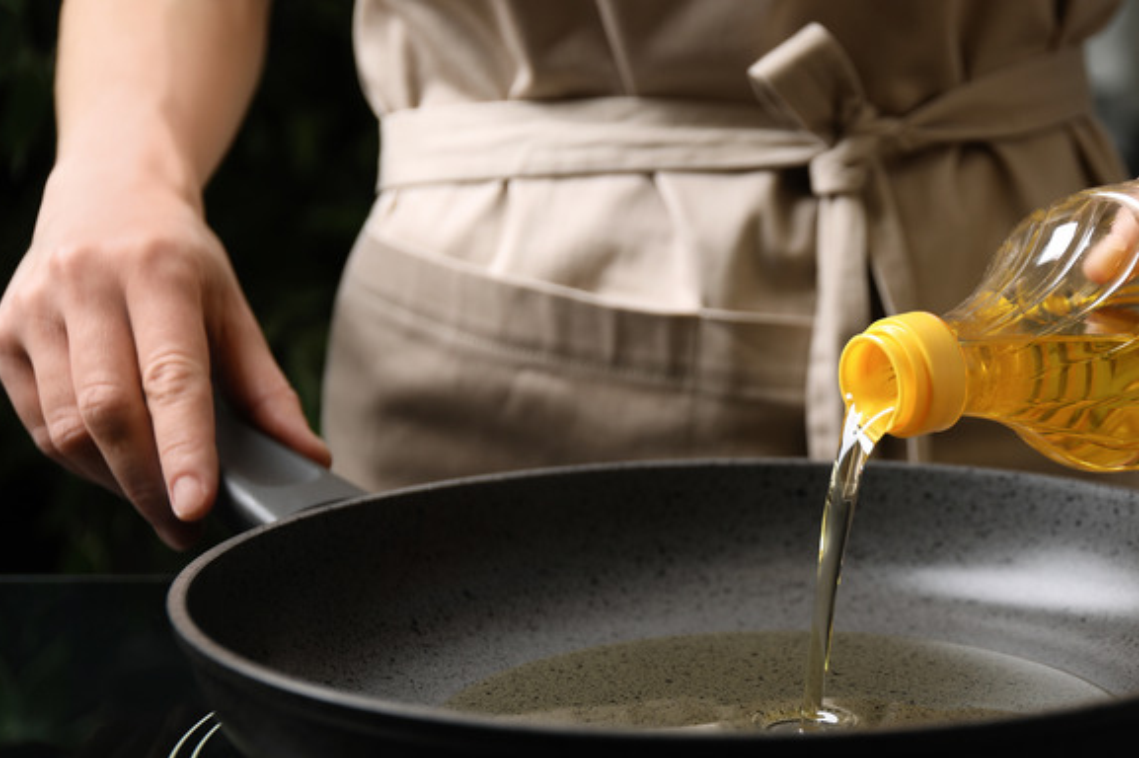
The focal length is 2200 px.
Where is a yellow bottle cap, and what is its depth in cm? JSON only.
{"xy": [907, 374], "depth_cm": 57.5}
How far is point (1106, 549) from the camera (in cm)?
68.6
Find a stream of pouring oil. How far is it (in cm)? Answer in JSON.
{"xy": [832, 563], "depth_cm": 61.8}
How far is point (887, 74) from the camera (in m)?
0.78
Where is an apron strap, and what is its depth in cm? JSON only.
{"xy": [751, 143], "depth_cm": 77.4}
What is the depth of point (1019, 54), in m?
0.79
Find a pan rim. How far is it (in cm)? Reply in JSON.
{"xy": [766, 741], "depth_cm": 46.0}
